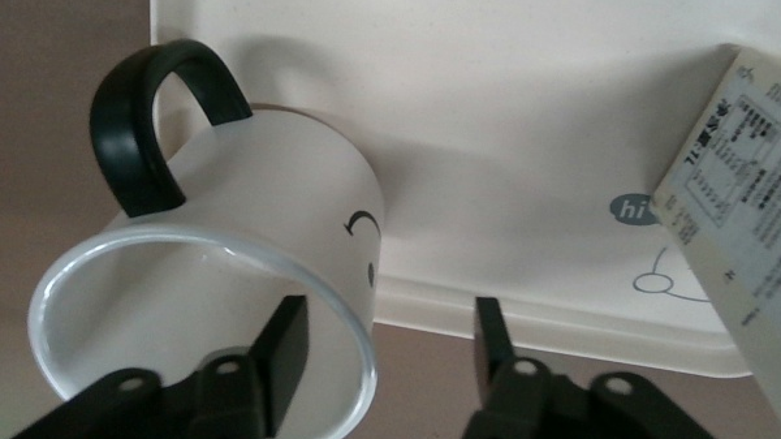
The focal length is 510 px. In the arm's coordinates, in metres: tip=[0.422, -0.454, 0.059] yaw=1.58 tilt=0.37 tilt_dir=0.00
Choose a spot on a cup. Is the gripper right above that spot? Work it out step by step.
Cup: at (262, 214)
Going straight down, the gripper lands at: (396, 225)
Error right in the image ≈ -0.031 m
Error up in the image ≈ 0.054 m
Image right, in the arm's axes = (cos(yaw), sin(yaw)) = (cos(1.58), sin(1.58)) = (-0.009, 1.000)
Image up, in the arm's axes = (-sin(yaw), cos(yaw)) = (-1.000, -0.009)
Move = error right * image right + error up * image up = -0.031 * (-0.009, 1.000) + 0.054 * (-1.000, -0.009) = (-0.054, -0.031) m
New position = tip + move = (0.422, -0.454) + (-0.054, -0.031) = (0.368, -0.485) m
Length of the move = sqrt((-0.054)^2 + (-0.031)^2) = 0.062 m
Lined up (within 0.02 m)? 0.062 >= 0.02, so no
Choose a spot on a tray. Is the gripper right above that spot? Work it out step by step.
Tray: at (510, 12)
Going straight down, the gripper lands at: (396, 225)
Error right in the image ≈ 0.045 m
Error up in the image ≈ 0.093 m
Image right, in the arm's axes = (cos(yaw), sin(yaw)) = (cos(1.58), sin(1.58)) = (-0.009, 1.000)
Image up, in the arm's axes = (-sin(yaw), cos(yaw)) = (-1.000, -0.009)
Move = error right * image right + error up * image up = 0.045 * (-0.009, 1.000) + 0.093 * (-1.000, -0.009) = (-0.093, 0.044) m
New position = tip + move = (0.422, -0.454) + (-0.093, 0.044) = (0.329, -0.410) m
Length of the move = sqrt((-0.093)^2 + 0.044^2) = 0.103 m
Lined up (within 0.02 m)? 0.103 >= 0.02, so no
